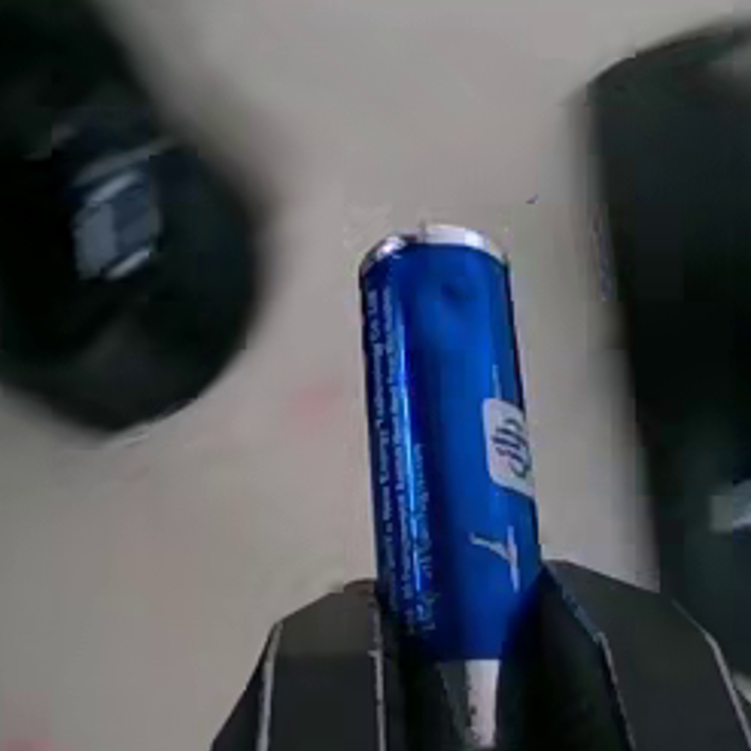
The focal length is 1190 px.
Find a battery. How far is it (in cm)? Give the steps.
Location: (454, 512)
Edge pixels: (376, 512), (534, 502)
Size in pixels = √((534 - 376)² + (512 - 502)²) = 158 px
Physical size ≈ 1.3 cm
Depth = focal length × physical size / size in pixels = 1190 × 1.3 / 158 = 9.8 cm
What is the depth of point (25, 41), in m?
0.209
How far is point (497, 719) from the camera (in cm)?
8.9
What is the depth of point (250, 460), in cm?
22.0
